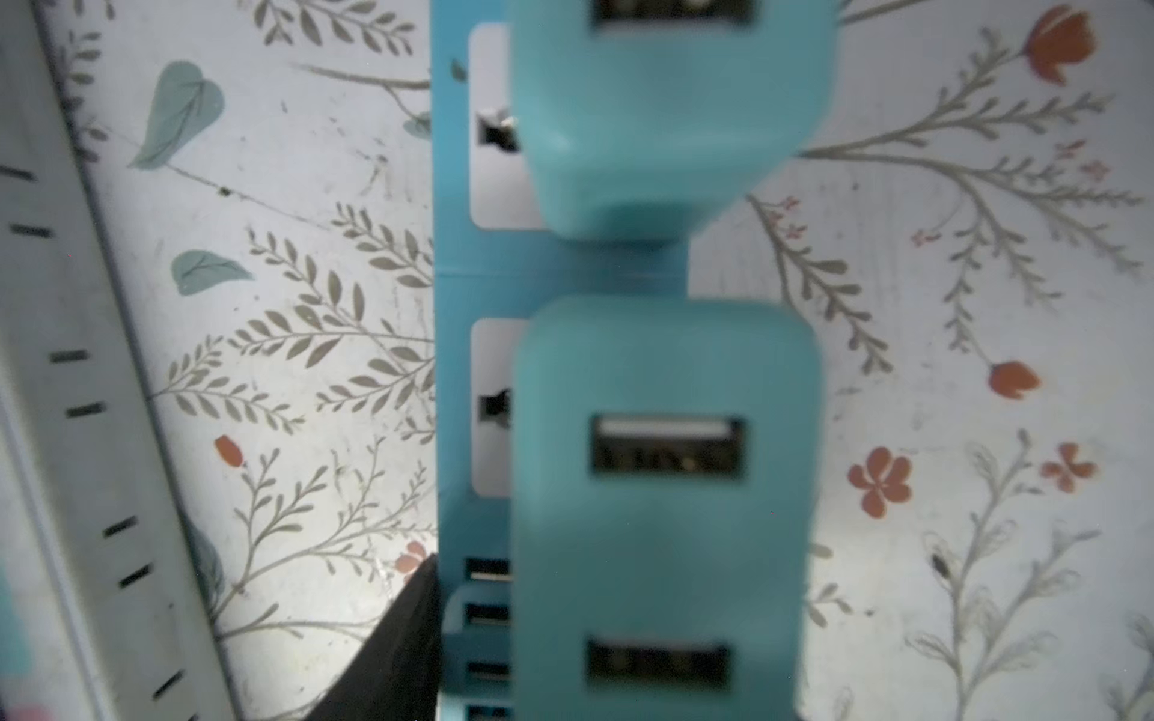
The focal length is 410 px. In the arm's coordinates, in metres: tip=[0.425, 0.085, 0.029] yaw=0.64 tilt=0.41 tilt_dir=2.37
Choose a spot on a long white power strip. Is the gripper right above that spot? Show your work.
Long white power strip: at (106, 637)
Spot straight below the gripper: (556, 537)
Gap right in the image ≈ -0.113 m
Gap up in the image ≈ -0.017 m
Image right, in the arm's axes = (cos(yaw), sin(yaw)) = (cos(0.64), sin(0.64)) = (0.802, 0.597)
Image up, in the arm's axes = (-sin(yaw), cos(yaw)) = (-0.597, 0.802)
Move = gap right × image right + gap up × image up = -0.113 × (0.802, 0.597) + (-0.017) × (-0.597, 0.802) = (-0.080, -0.081) m
Target = tip + move = (0.425, 0.085) + (-0.080, -0.081) = (0.345, 0.004) m
Distance to move = √((-0.080)² + (-0.081)²) = 0.114 m
Lined up (within 0.02 m)? 0.114 ≥ 0.02, so no
